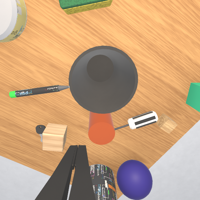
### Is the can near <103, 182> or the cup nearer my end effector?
the cup

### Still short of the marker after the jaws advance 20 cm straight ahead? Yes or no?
no

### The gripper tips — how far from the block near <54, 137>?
11.6 cm

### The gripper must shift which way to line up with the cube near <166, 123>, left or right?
right

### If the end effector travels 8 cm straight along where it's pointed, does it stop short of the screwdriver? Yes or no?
yes

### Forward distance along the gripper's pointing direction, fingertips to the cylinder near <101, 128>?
5.7 cm

